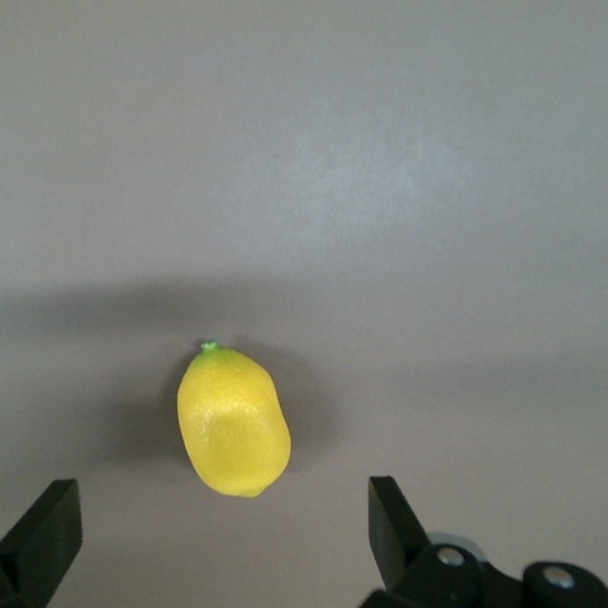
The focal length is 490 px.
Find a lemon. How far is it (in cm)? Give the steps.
Pixel: (236, 437)
Opposite edges: (206, 344), (255, 496)
Span in the image = √((255 - 206)² + (496 - 344)²) = 160 px
Actual span ≈ 9.2 cm
Depth = focal length × actual span / span in the image = 490 × 9.2 / 160 = 28.2 cm
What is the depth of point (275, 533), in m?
0.332
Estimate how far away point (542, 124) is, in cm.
29.2
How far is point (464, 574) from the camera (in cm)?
9.8
